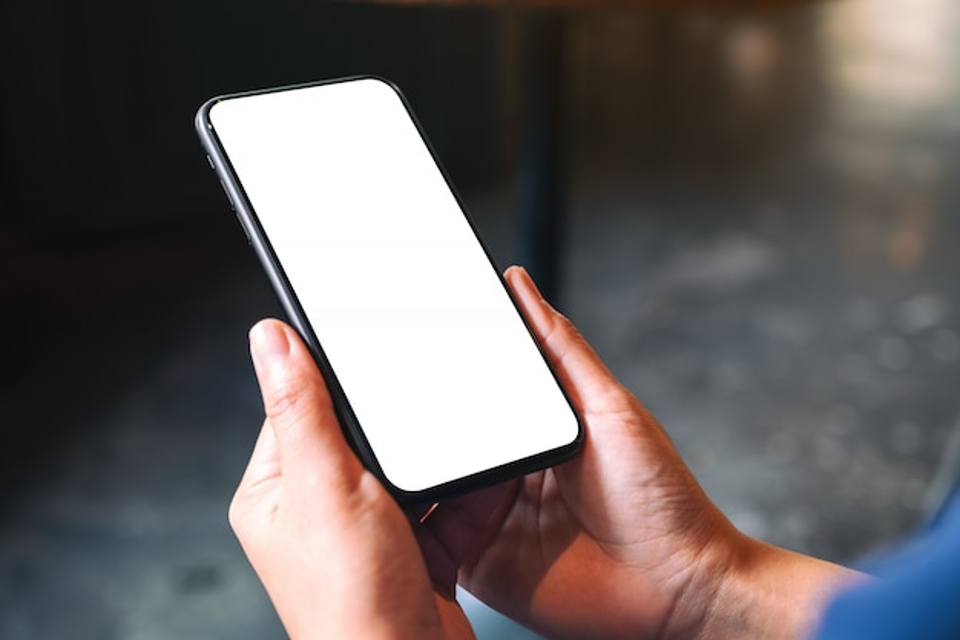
**Could you estimate how far the smartphone at column 390, row 286 is from the camera, in centimeters? Leave out the unit.**
52.0

**Compute the depth of pixel column 296, row 424 in camera coordinates. (Unit: centimeters) Leave out the unit.**
46.6

**Guess how far pixel column 531, row 346 is from the lens. (Unit: centimeters) Leave out the unit.**
52.6

**Would pixel column 480, row 278 be more than 100 cm from the camera in this shot?**
Nope.

**Along the viewing direction, how far away is pixel column 453, row 479, in centimeters? Leave out the unit.**
48.8

